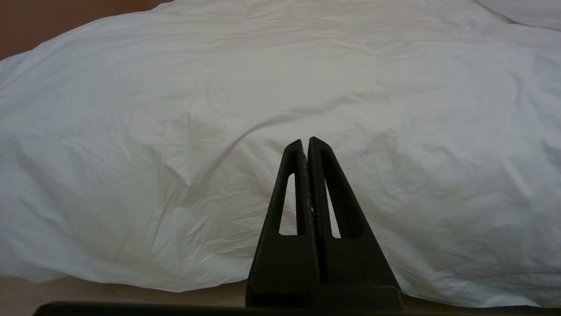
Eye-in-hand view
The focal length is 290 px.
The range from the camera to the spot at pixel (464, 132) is 43.4 centimetres.
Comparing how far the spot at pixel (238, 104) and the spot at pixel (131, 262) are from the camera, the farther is the spot at pixel (131, 262).
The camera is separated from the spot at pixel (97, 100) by 47.0 centimetres.
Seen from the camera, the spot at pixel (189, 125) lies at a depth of 43.3 centimetres.
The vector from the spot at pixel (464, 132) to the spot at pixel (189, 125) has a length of 41.7 centimetres.
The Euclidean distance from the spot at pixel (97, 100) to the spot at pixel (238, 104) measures 23.9 centimetres.
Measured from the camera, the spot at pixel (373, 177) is 43.3 centimetres away.
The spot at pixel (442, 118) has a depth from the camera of 44.2 centimetres.
